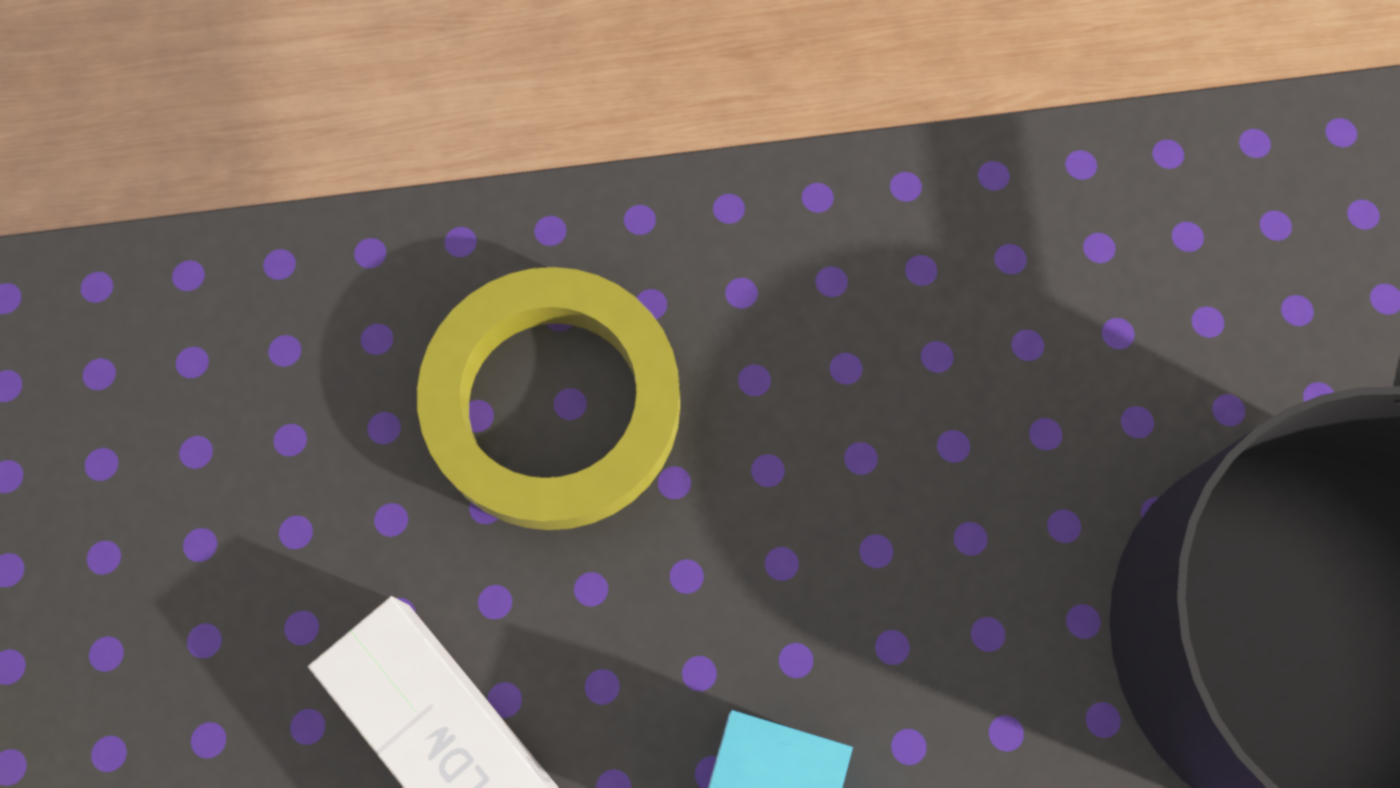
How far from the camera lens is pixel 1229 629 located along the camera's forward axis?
0.592 metres

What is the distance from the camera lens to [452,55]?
63.84 inches

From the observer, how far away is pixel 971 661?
1.944 ft

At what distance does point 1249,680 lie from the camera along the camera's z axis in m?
0.587

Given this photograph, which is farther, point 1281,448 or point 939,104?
point 939,104

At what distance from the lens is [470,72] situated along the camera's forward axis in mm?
1616

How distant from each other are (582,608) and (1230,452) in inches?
10.63

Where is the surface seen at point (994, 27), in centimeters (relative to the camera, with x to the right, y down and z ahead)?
(34.5, -43.0, 163.2)

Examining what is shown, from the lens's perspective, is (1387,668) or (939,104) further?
(939,104)

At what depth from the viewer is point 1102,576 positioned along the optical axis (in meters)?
0.602

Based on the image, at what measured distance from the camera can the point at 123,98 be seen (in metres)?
1.607

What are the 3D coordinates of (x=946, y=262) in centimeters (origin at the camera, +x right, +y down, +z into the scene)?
(11.3, -6.0, 63.8)

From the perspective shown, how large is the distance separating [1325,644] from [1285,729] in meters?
0.041

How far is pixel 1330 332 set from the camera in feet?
2.067

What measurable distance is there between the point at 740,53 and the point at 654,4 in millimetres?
119

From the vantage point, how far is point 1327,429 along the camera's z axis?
0.574m

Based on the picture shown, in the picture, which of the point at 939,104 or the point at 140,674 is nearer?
the point at 140,674

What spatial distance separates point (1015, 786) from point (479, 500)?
254mm

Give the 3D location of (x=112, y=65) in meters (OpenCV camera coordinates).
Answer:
(-0.683, -0.382, 1.618)

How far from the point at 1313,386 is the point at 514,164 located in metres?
1.110

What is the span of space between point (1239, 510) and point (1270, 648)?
0.196 ft
